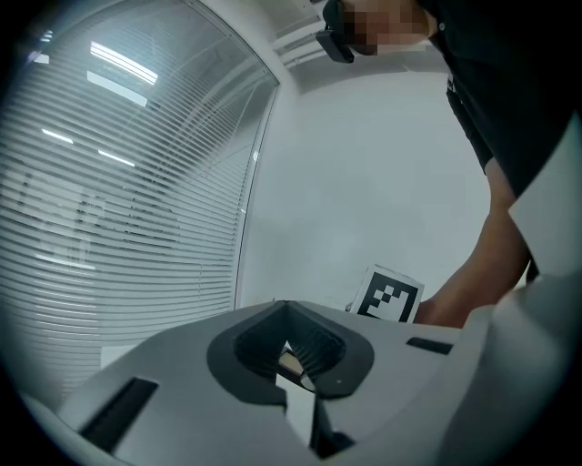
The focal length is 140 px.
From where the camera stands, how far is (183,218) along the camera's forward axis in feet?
1.292

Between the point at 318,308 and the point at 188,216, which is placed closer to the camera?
the point at 318,308

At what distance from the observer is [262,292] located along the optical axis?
64.4 cm

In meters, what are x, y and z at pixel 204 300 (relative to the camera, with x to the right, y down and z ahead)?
(-0.331, 0.257, 0.444)

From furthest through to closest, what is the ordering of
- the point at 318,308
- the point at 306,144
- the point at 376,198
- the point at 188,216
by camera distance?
the point at 306,144
the point at 376,198
the point at 188,216
the point at 318,308

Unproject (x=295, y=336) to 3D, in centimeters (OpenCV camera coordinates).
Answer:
(0.3, 7.9, 9.1)

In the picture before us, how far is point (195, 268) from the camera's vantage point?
0.430 m

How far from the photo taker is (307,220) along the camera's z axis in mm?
625

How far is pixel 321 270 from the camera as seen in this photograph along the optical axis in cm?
57.0

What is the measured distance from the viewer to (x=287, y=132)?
2.508 feet

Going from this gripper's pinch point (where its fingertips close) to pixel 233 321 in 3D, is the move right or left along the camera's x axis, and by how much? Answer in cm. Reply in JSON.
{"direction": "left", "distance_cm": 4.2}

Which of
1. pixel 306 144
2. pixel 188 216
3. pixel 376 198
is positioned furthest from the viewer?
pixel 306 144

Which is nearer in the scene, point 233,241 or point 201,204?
point 201,204

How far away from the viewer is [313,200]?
2.068ft

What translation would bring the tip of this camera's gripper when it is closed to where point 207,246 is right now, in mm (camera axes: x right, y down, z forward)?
(-323, -6, 364)

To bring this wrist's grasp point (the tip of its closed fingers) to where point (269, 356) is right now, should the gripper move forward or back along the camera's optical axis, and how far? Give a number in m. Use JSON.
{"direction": "back", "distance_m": 0.032}

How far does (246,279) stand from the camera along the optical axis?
0.646 m

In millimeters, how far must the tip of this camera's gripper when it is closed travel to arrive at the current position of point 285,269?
529

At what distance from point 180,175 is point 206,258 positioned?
316 mm

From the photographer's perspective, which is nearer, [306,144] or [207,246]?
[207,246]

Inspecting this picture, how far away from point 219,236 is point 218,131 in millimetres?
454

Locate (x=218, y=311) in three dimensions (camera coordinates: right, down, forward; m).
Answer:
(-0.301, 0.327, 0.491)

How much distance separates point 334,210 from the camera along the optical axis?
0.586 metres

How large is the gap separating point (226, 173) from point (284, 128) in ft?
1.828

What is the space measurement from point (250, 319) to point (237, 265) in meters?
0.572

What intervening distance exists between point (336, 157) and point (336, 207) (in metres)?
0.273

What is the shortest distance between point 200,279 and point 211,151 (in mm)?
503
